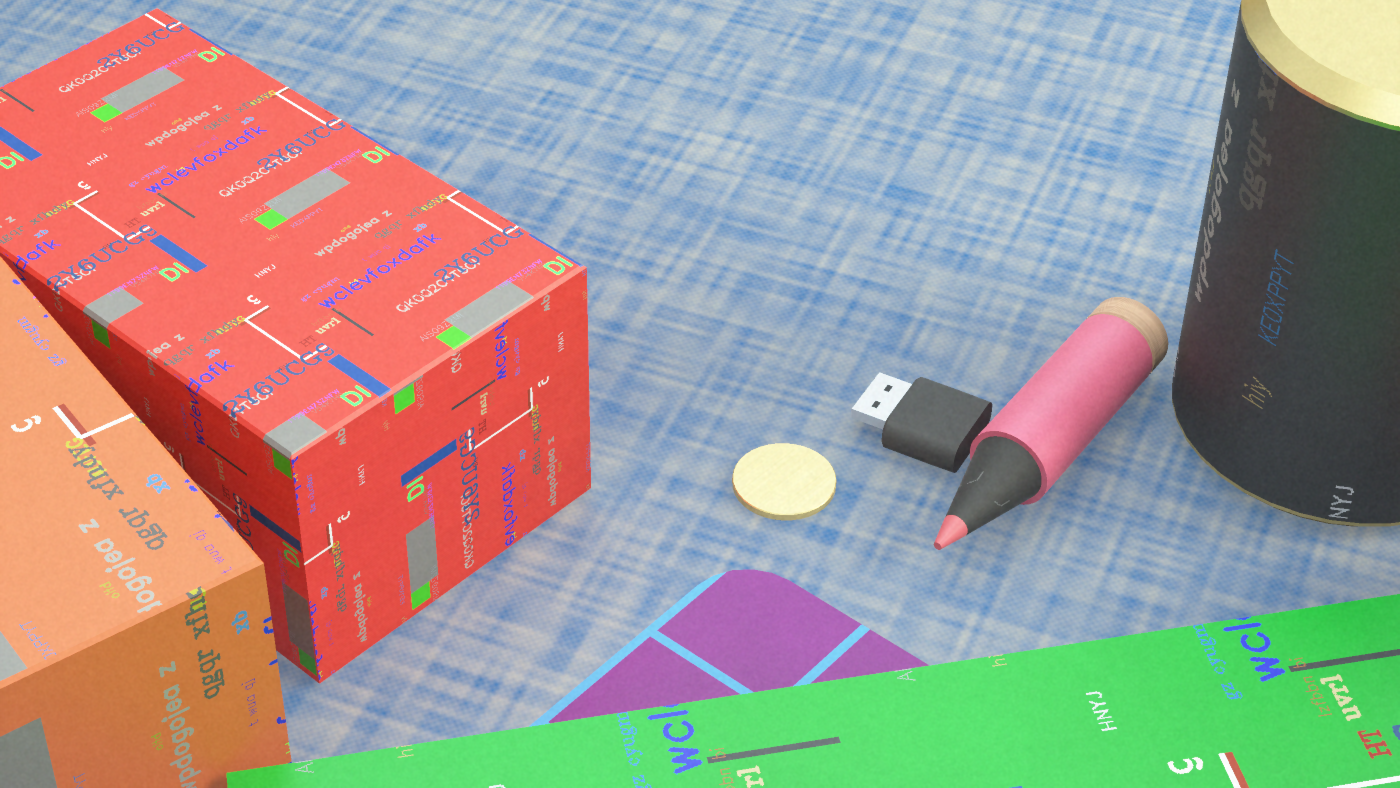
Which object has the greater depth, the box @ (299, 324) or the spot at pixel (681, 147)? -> The spot at pixel (681, 147)
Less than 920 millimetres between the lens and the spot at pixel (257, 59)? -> Yes
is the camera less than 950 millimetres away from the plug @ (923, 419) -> Yes
